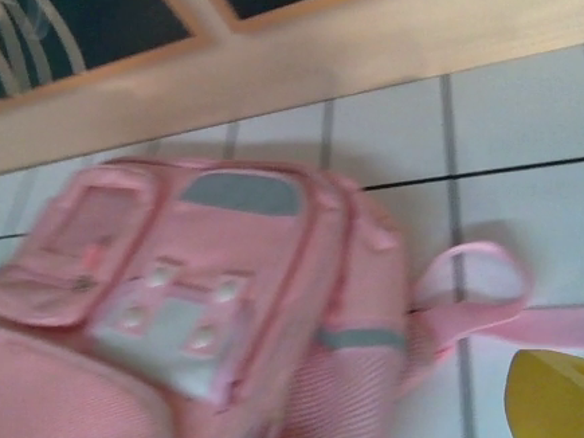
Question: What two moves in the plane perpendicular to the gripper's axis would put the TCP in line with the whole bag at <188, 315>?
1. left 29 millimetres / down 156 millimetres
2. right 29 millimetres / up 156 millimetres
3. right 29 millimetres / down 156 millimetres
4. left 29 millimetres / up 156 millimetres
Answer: 1. left 29 millimetres / down 156 millimetres

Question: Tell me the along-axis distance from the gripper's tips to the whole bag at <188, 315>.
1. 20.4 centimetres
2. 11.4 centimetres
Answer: 1. 20.4 centimetres

